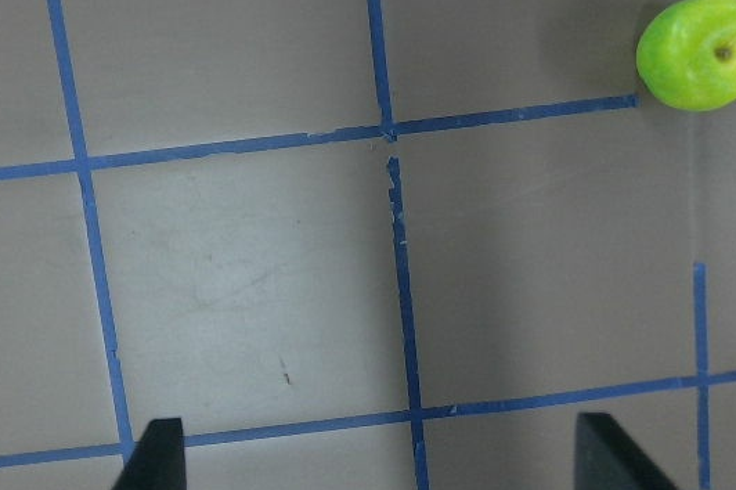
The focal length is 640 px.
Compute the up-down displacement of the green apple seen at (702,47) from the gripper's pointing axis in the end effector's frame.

up: 12.8 centimeters

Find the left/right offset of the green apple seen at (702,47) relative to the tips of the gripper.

right: 23.8 centimeters

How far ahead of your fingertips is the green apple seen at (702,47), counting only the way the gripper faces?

28.9 centimeters

